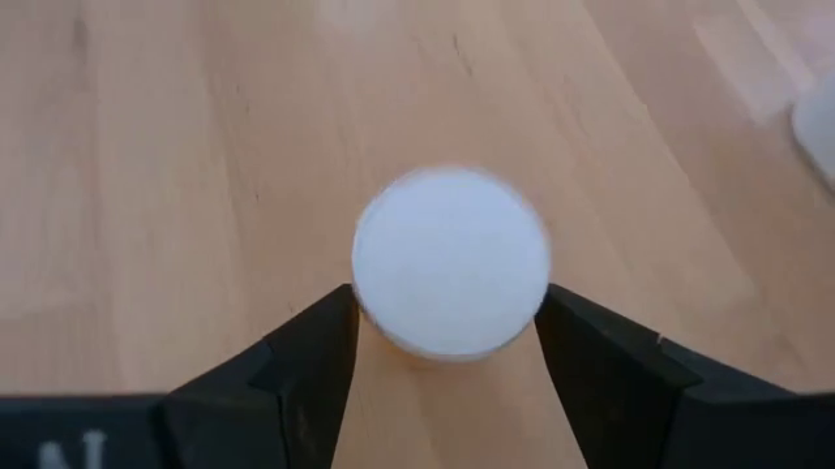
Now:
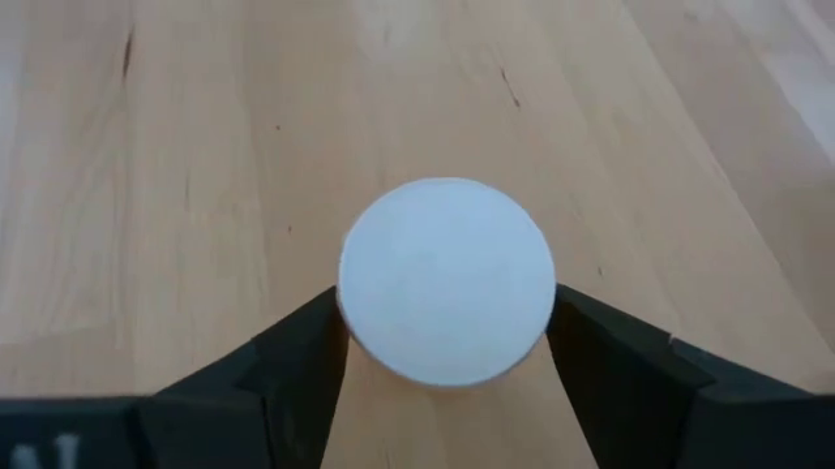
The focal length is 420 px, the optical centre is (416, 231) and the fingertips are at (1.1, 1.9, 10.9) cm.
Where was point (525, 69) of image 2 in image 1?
[480, 49]
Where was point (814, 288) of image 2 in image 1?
[741, 238]
